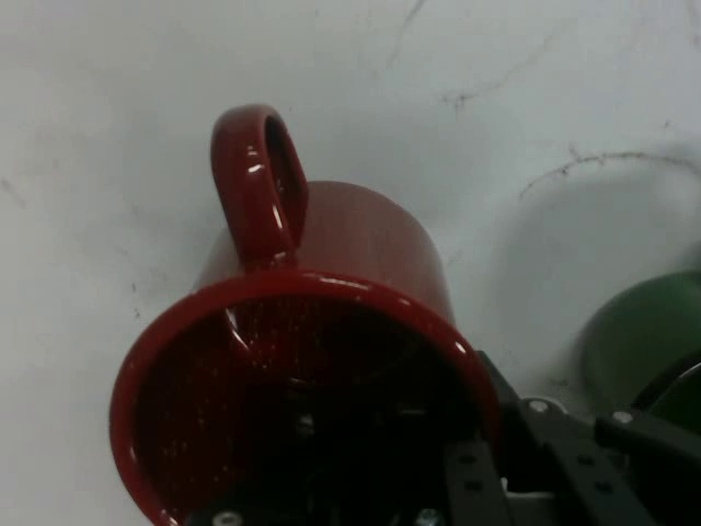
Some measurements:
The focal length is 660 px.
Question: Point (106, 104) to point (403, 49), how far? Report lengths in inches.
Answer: 4.8in

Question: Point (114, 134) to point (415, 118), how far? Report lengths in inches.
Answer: 4.9in

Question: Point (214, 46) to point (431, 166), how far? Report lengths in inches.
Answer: 3.8in

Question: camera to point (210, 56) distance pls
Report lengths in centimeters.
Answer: 26.1cm

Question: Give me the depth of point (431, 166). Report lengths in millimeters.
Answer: 264mm

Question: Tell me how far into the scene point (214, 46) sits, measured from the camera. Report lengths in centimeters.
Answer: 25.9cm

